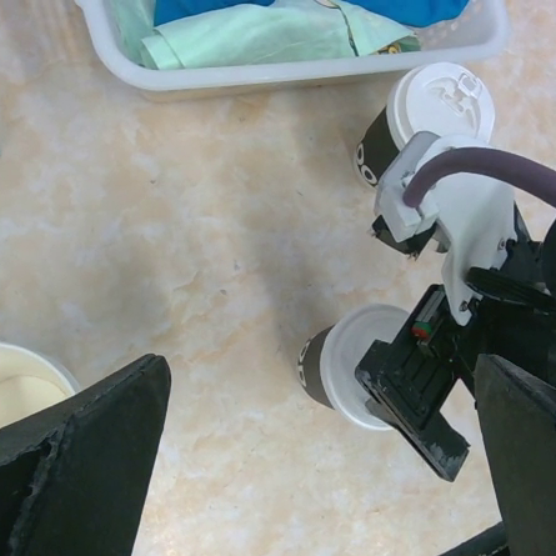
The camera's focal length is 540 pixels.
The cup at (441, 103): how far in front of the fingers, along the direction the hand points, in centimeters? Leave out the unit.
30.7
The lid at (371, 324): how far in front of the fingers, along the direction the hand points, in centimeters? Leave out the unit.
15.0
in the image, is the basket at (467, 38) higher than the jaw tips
yes
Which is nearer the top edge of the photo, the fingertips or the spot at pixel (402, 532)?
the fingertips
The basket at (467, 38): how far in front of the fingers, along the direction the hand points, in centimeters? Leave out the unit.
41.1
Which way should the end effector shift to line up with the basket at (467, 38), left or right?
right
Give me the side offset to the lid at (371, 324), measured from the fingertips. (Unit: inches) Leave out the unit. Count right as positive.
1.4
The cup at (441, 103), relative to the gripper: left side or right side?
right
